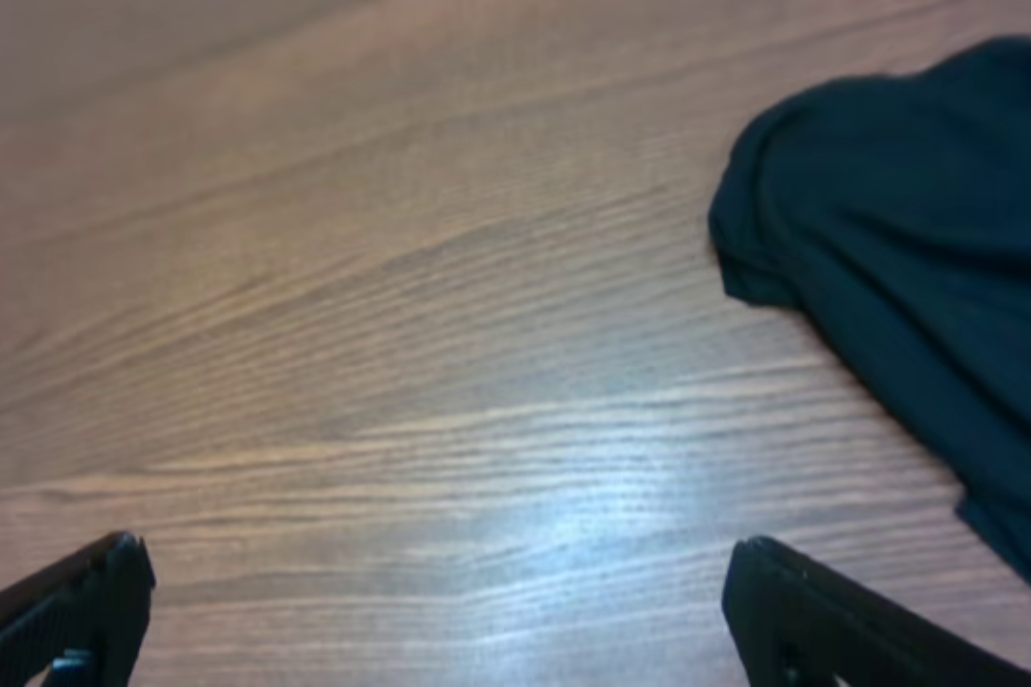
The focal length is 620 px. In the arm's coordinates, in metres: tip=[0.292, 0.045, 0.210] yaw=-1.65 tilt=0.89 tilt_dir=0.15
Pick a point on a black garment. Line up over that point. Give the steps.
Black garment: at (883, 212)
Spot straight below the gripper: (564, 604)
Offset right in the picture: about 0.163 m
Offset up in the picture: about 0.167 m
Picture right, in the arm's axes = (cos(yaw), sin(yaw)) = (cos(-1.65), sin(-1.65)) = (-0.079, -0.997)
Picture up, in the arm's axes = (-sin(yaw), cos(yaw)) = (0.997, -0.079)
Move = offset right * picture right + offset up * picture up = 0.163 * (-0.079, -0.997) + 0.167 * (0.997, -0.079) = (0.154, -0.176) m
Target = tip + move = (0.292, 0.045) + (0.154, -0.176) = (0.446, -0.131) m
Length of the move = sqrt(0.154^2 + (-0.176)^2) = 0.234 m
Lined up to begin with (within 0.02 m)? 0.234 >= 0.02, so no
